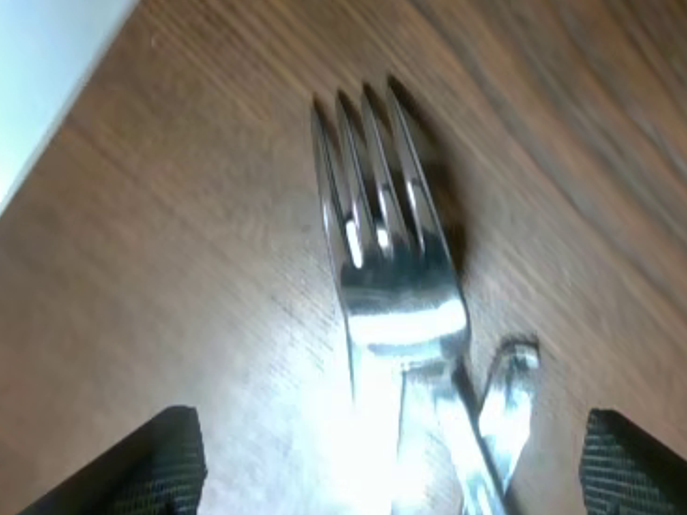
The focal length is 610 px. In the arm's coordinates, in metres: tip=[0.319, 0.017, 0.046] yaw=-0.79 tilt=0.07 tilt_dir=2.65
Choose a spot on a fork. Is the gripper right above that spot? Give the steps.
Fork: at (388, 251)
Going straight down, the gripper lands at: (400, 271)
Error right in the picture ≈ -0.003 m
Error up in the picture ≈ 0.004 m
Picture right, in the arm's axes = (cos(yaw), sin(yaw)) = (cos(-0.79), sin(-0.79)) = (0.704, -0.710)
Picture up, in the arm's axes = (-sin(yaw), cos(yaw)) = (0.710, 0.704)
Move = error right × picture right + error up × picture up = -0.003 × (0.704, -0.710) + 0.004 × (0.710, 0.704) = (0.001, 0.005) m
New position = tip + move = (0.319, 0.017) + (0.001, 0.005) = (0.320, 0.022) m
Length of the move = √(0.001² + 0.005²) = 0.005 m
Lined up (within 0.02 m)? 0.005 < 0.02, so yes
